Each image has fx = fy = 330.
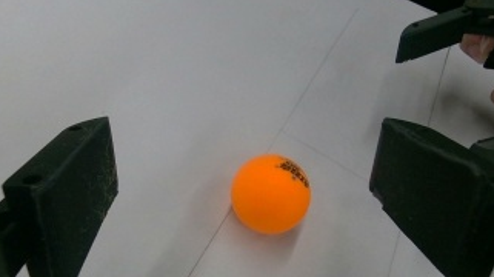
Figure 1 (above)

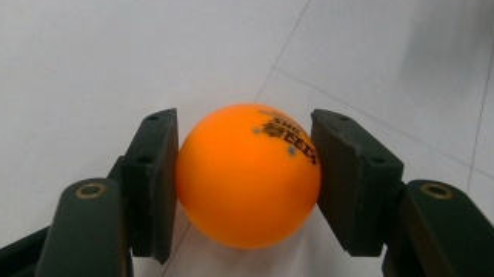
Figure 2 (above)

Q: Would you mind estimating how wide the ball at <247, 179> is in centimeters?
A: Around 3.9 cm.
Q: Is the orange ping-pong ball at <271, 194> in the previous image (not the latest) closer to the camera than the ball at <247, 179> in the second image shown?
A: No.
